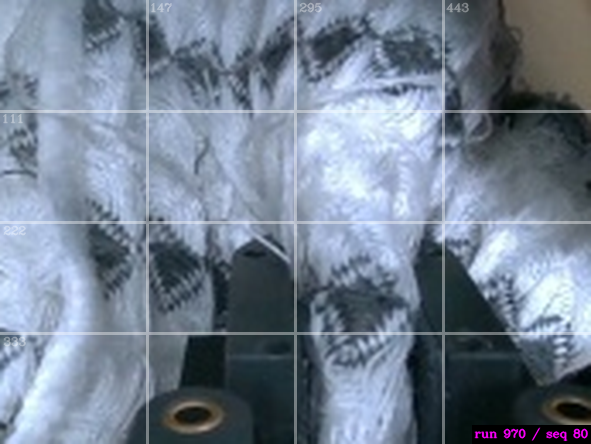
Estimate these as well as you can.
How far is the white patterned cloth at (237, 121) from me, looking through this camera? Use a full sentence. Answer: In this image, the depth of the white patterned cloth at (237, 121) is roughly 0.103 metres.
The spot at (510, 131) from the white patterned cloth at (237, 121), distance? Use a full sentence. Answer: The 3D distance between the spot at (510, 131) and the white patterned cloth at (237, 121) comes to 0.040 metres.
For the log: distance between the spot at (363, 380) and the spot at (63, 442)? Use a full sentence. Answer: From the spot at (363, 380) to the spot at (63, 442) it is 0.034 metres.
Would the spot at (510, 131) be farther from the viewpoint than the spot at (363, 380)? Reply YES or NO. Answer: YES
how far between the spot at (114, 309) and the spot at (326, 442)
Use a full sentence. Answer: The actual distance between the spot at (114, 309) and the spot at (326, 442) is close to 0.031 metres.
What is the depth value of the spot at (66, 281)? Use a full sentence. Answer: As far as I can tell, the spot at (66, 281) is 0.088 metres from the camera.
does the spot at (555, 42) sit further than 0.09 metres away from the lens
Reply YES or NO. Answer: YES
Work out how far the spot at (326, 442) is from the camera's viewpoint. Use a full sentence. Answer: The camera depth at the spot at (326, 442) is 0.079 metres.
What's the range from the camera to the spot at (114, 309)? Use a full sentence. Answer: The spot at (114, 309) is at a depth of 0.090 metres.
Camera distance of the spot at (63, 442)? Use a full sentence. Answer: The spot at (63, 442) sits 0.082 metres from the camera.
